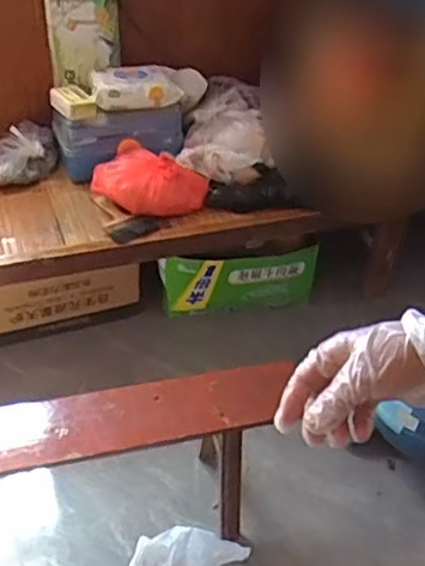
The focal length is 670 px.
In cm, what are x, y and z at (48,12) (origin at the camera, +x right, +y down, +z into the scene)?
(-40.0, -66.1, 166.1)

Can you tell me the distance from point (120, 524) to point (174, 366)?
55.2cm

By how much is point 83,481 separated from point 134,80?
966 mm

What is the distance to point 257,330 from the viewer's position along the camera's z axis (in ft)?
6.61

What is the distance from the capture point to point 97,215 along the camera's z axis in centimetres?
166.1

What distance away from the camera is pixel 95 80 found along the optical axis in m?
1.69

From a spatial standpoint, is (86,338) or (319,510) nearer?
(319,510)

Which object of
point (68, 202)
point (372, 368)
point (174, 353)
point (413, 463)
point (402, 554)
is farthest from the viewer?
point (174, 353)

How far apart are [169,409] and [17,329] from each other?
2.279 feet

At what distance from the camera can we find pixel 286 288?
6.351 ft

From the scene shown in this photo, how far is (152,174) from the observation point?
62.99 inches

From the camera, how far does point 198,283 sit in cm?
183.5

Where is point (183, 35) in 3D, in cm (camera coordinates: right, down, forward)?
(-8.5, -73.5, 200.1)

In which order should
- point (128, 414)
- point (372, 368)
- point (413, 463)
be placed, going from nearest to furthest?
1. point (372, 368)
2. point (128, 414)
3. point (413, 463)

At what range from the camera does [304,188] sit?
5.571 feet

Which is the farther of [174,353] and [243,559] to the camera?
[174,353]

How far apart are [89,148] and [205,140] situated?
0.952 feet

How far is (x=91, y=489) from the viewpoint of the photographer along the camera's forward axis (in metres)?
1.47

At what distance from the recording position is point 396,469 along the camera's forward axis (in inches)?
61.48

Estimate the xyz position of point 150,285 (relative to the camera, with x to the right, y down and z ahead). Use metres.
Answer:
(-0.167, 0.008, 1.827)

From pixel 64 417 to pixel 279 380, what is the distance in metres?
0.41

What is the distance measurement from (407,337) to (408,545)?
1.11 m
